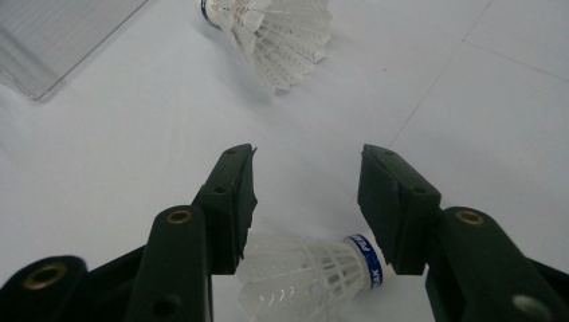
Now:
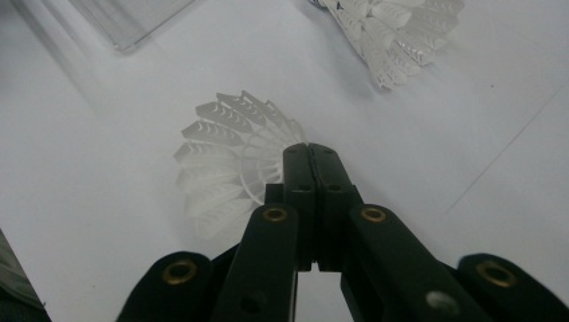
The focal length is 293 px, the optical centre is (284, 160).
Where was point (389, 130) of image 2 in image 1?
[289, 130]
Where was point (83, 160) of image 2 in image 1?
[0, 210]
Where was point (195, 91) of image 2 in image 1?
[106, 126]
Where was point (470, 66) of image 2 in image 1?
[362, 55]
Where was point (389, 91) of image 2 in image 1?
[286, 93]
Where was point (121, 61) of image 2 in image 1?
[37, 109]
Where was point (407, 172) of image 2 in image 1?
[308, 168]
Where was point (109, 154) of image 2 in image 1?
[25, 200]
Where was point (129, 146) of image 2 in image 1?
[44, 189]
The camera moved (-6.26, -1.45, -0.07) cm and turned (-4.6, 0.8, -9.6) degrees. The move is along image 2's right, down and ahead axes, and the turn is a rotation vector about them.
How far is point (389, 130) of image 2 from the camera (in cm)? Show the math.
Match in image 1: (289, 130)
Lens distortion: small
With the camera's turn undone = (289, 130) rotated by (4.6, -0.8, 9.6) degrees = (292, 107)
Parallax in x = 292 - 389 = -97 px
Pixels from centre = 292 - 284 = 8 px
Depth = (focal length * move right - pixels from centre * move ahead) / parallax = (293 * (-6.26) - 8 * (-0.07)) / (-97) = (-1834.18 - (-0.56)) / (-97) = -1833.62 / (-97) = 18.9 cm
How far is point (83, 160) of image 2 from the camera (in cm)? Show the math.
Match in image 1: (0, 210)
Lens distortion: small
With the camera's turn undone = (0, 210) rotated by (4.6, -0.8, 9.6) degrees = (-9, 138)
Parallax in x = -9 - 83 = -92 px
Pixels from centre = -9 - 284 = -293 px
Depth = (focal length * move right - pixels from centre * move ahead) / parallax = (293 * (-6.26) - (-293) * (-0.07)) / (-92) = (-1834.18 - 20.51) / (-92) = -1854.69 / (-92) = 20.2 cm
